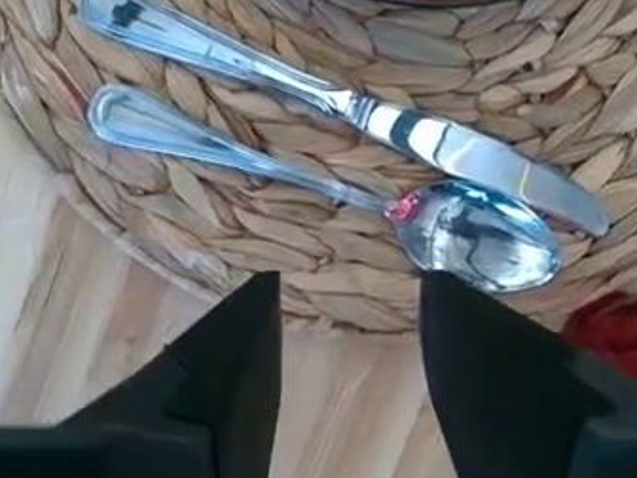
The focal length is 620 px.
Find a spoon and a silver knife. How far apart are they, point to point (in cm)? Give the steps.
Spoon: at (474, 234), depth ≈ 21.0 cm
Silver knife: at (133, 19), depth ≈ 22.8 cm
Gap in the image plane ≈ 14.4 cm
Depth gap = 22.8 - 21.0 = 1.8 cm
Total distance = sqrt(gap in the image plane^2 + depth gap^2) = sqrt(14.4^2 + 1.8^2) = 14.5 cm
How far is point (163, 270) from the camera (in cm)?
23.9
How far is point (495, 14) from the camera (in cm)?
23.8
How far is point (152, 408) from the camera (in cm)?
6.1
